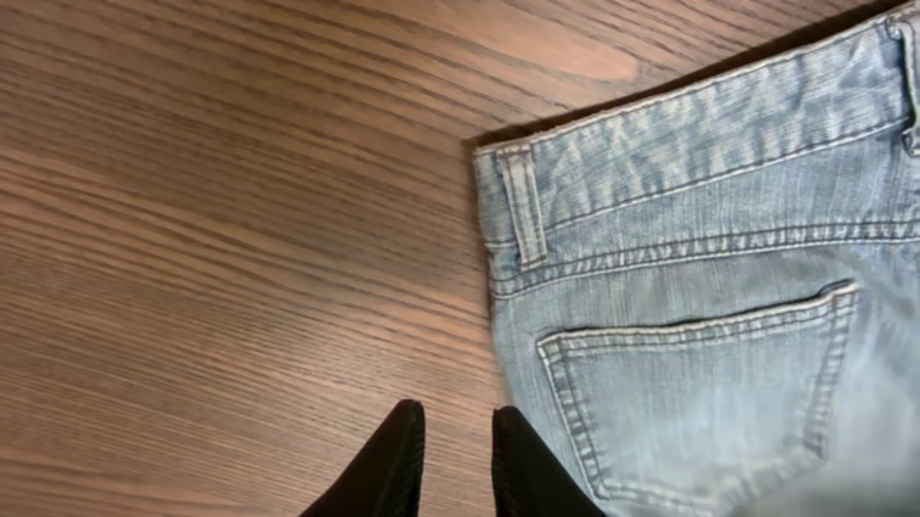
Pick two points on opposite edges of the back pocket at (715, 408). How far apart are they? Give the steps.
True size ≈ 14.0 cm
Edges: (569, 434), (834, 388)
Size in the image = √((834 − 569)² + (434 − 388)²) = 269 px
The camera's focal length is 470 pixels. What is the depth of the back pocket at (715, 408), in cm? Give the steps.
Distance from the camera = focal length × true size / size in the image = 470 × 14.0 / 269 = 24.5 cm
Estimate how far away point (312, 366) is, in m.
0.23
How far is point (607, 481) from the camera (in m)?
0.26
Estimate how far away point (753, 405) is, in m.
0.24
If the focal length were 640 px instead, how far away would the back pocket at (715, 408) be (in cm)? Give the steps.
Distance from the camera = focal length × true size / size in the image = 640 × 14.0 / 269 = 33.3 cm
